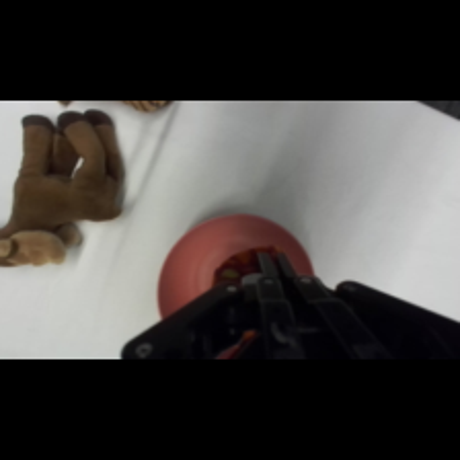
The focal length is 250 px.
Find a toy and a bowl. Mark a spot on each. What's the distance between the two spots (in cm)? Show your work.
Toy: pixel (62, 189), depth ≈ 25.9 cm
Bowl: pixel (196, 267), depth ≈ 31.4 cm
Gap in the image plane ≈ 15.9 cm
Depth gap = 31.4 − 25.9 = 5.5 cm
Distance = √(gap in the image plane² + depth gap²) = √(15.9² + 5.5²) = 16.8 cm
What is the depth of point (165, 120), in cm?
30.5
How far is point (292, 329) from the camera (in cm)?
8.4
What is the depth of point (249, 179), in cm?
31.6
